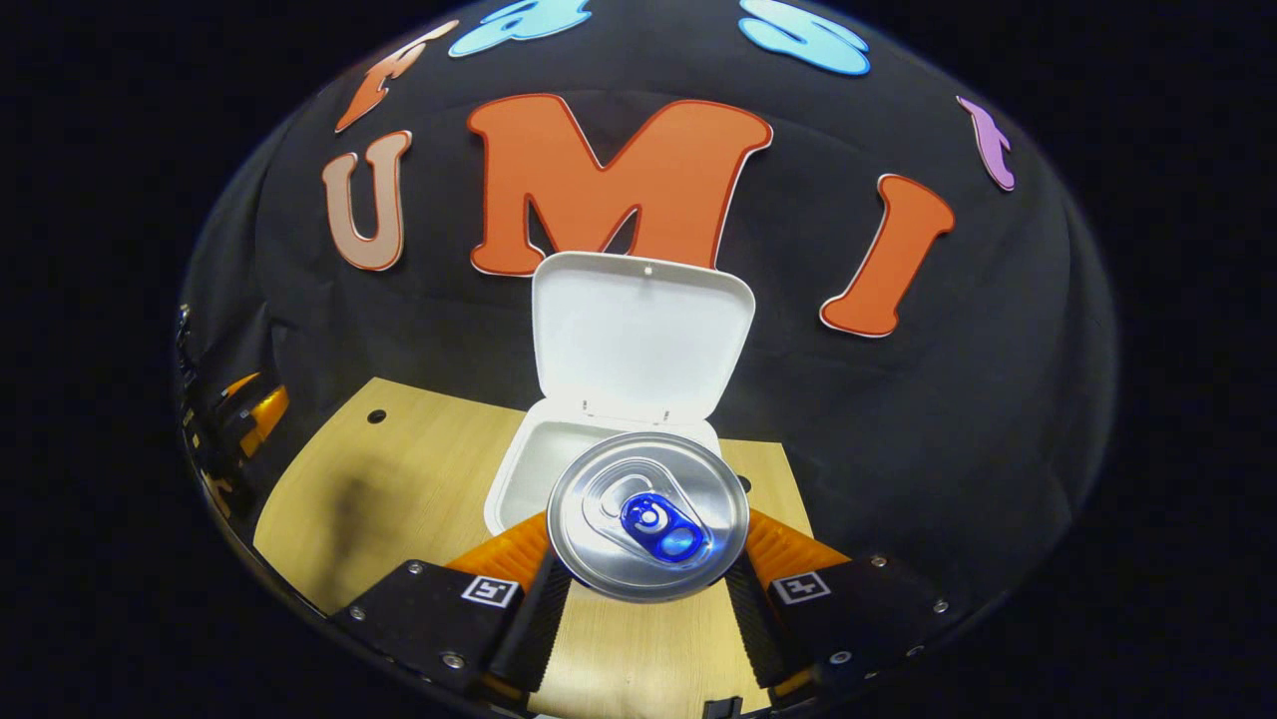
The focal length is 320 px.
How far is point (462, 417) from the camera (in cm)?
60.9
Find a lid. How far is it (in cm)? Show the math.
Position in the image: (640, 321)
Endpoints: (533, 326), (740, 349)
Apparent size = sqrt((740 - 533)^2 + (349 - 326)^2) = 208 px
True size ≈ 19.0 cm
Distance from the camera = focal length * true size / apparent size = 320 * 19.0 / 208 = 29.2 cm
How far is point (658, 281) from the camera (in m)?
0.242
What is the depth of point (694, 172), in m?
0.279
